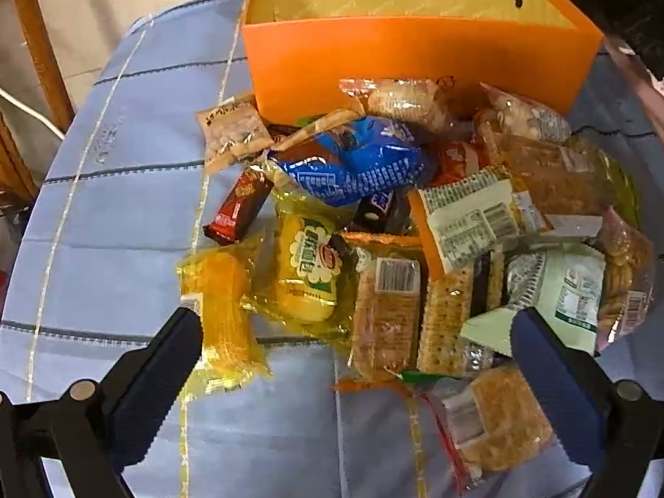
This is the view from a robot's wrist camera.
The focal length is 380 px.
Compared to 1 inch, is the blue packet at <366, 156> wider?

Yes.

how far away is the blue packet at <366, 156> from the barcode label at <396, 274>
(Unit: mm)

74 millimeters.

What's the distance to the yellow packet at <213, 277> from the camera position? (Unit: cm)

22.3 centimeters.

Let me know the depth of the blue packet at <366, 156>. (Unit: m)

0.225 meters.

